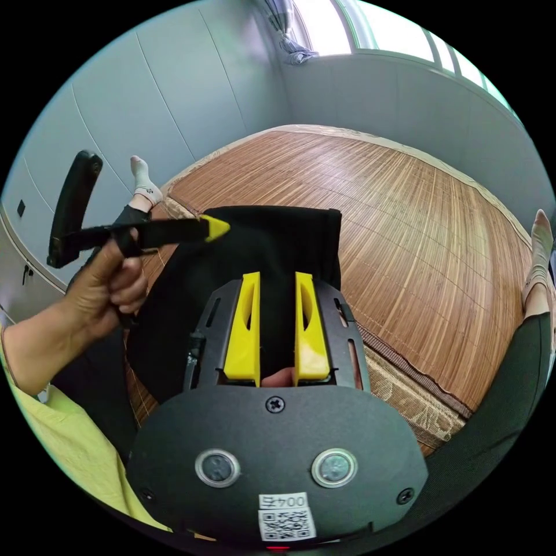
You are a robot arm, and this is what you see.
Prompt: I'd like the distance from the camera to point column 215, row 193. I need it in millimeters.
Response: 344 millimeters

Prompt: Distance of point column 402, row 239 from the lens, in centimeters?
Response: 18.3 centimeters

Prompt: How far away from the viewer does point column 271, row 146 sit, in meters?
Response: 0.454 meters

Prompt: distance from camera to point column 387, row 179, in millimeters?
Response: 256 millimeters

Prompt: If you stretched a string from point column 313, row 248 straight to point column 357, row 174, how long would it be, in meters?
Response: 0.258 meters

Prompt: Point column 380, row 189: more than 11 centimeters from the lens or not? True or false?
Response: true

